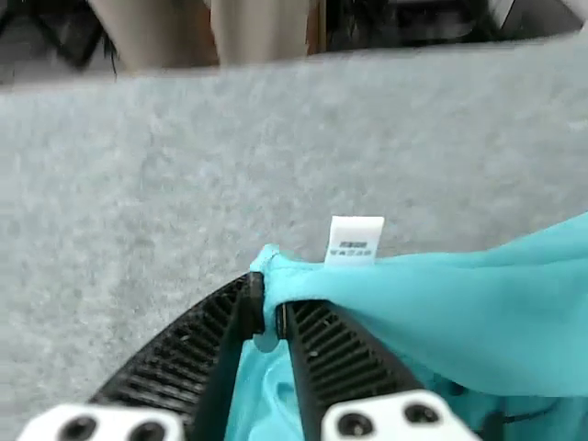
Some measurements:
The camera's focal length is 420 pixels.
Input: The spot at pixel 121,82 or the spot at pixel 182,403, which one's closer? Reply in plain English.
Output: The spot at pixel 182,403 is the nearer one.
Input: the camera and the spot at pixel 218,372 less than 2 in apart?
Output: No
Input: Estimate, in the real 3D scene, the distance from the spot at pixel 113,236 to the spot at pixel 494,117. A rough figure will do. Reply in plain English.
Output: I get 11 in.
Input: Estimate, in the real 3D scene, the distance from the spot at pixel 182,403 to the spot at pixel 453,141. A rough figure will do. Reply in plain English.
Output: That's roughly 11 in.
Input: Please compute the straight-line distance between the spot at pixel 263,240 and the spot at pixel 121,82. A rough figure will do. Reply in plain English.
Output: About 9 in apart.
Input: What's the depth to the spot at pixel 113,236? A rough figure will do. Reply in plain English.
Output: Roughly 11 in.
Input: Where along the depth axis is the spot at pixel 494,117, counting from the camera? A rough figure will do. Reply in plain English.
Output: I'd say 12 in.
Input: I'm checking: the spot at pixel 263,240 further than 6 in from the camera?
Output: Yes
